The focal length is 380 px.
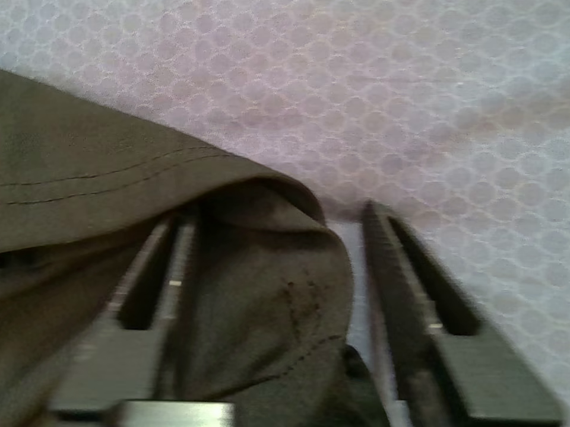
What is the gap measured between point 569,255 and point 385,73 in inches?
3.01

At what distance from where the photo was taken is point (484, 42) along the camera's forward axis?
122 millimetres

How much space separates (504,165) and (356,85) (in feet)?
0.166

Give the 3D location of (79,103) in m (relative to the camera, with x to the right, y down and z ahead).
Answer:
(-0.075, -0.040, 0.131)

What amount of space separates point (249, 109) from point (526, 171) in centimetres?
8.7

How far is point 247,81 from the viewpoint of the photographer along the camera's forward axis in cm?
12.8

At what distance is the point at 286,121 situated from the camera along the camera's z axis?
128 mm

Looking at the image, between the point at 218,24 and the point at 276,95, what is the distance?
0.033m

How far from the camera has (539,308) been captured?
0.118 m

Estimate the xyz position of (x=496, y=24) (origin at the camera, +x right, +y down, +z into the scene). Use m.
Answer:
(0.064, -0.058, 0.121)

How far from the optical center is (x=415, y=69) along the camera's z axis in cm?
12.3

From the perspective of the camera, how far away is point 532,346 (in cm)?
11.6

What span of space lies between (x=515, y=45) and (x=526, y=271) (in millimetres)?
68

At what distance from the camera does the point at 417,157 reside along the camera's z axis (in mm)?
122

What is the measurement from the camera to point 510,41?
0.120 m

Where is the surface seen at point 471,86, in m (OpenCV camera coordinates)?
(0.056, -0.039, 0.121)

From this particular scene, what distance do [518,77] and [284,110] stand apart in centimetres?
7.0

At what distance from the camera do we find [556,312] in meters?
0.117
